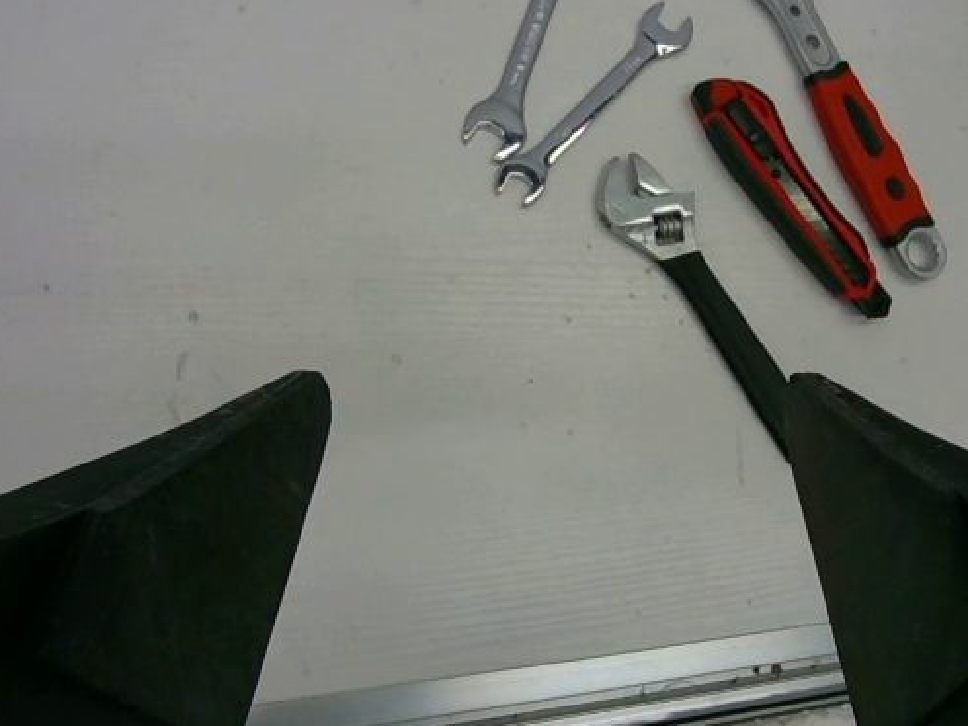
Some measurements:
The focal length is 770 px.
**Question:** Forward distance along the gripper's axis, fingertips to the black-handled adjustable wrench at (687, 266)? Reply in plain English.
**Answer:** Still 18.4cm.

**Question:** how far ahead along the gripper direction is the red-handled adjustable wrench at (824, 69)
Reply in plain English.
**Answer:** The red-handled adjustable wrench at (824, 69) is 29.5cm ahead.

**Question:** How big is the sideways gap from the hand to the red-handled adjustable wrench at (824, 69), and which way? Reply in plain English.
**Answer:** Estimate: 14.3cm to the right.

**Question:** How far to the side of the end effector does the metal rail at (543, 693) lie? Reply in plain English.
**Answer:** 1.3cm to the left, more or less.

